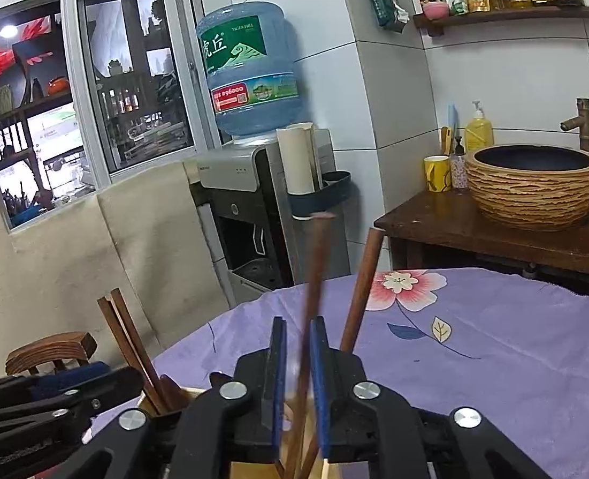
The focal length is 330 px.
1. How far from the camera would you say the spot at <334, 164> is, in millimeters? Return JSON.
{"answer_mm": 968}
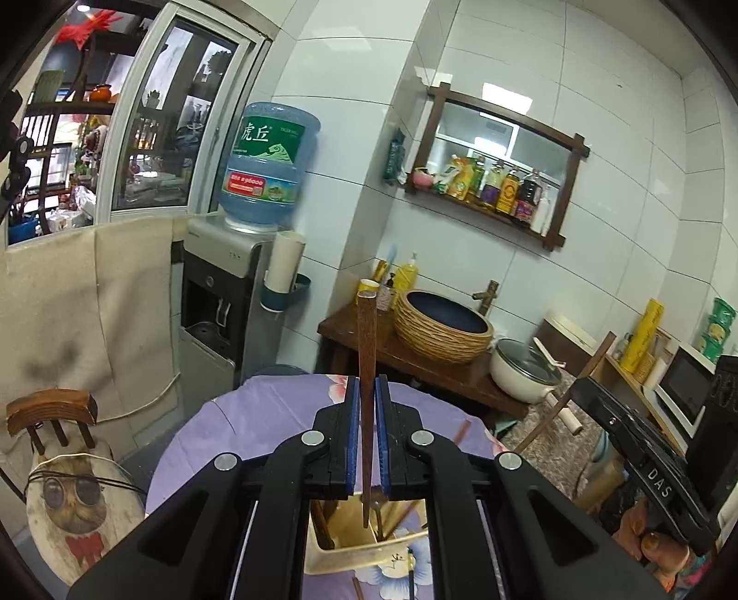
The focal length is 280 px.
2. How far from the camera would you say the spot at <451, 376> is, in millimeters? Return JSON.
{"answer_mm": 882}
